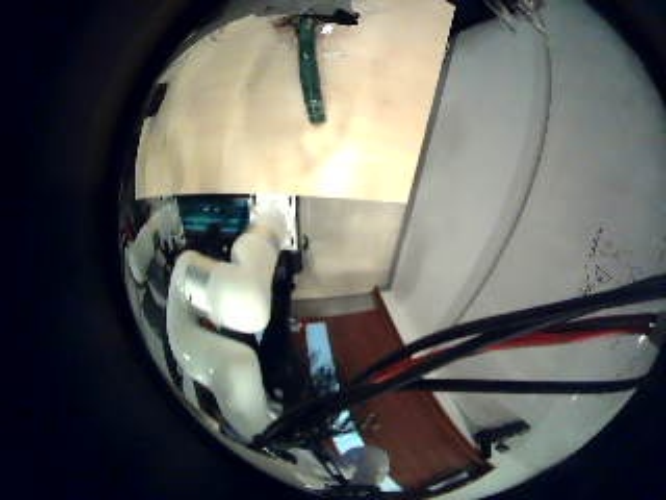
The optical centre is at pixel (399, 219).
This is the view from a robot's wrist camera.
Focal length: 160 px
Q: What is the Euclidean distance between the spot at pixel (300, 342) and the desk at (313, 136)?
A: about 1490 millimetres
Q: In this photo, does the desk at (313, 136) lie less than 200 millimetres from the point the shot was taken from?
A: no
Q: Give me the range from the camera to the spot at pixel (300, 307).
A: about 1240 millimetres
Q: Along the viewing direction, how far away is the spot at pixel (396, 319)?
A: about 1280 millimetres
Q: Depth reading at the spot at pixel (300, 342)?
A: about 928 millimetres
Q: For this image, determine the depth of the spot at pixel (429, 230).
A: about 1089 millimetres
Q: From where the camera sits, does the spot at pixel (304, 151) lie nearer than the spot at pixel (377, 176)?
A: yes
